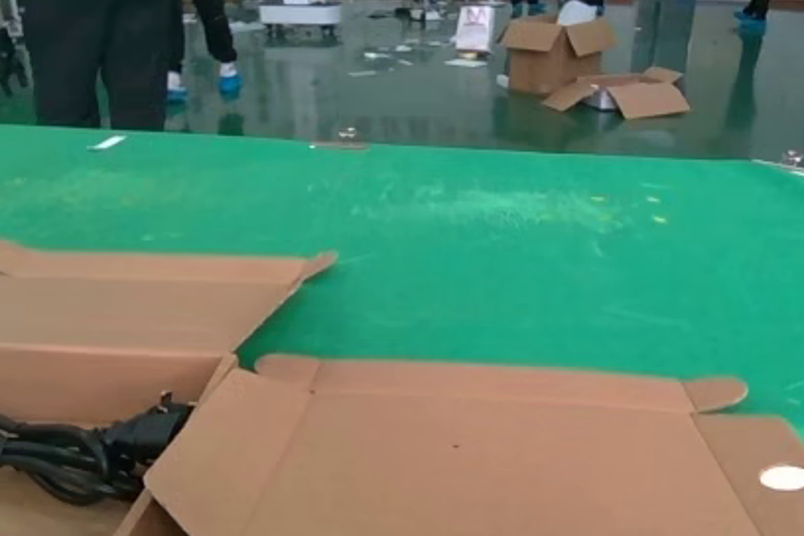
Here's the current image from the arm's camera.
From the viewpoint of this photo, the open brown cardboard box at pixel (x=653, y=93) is 3.50 m away.
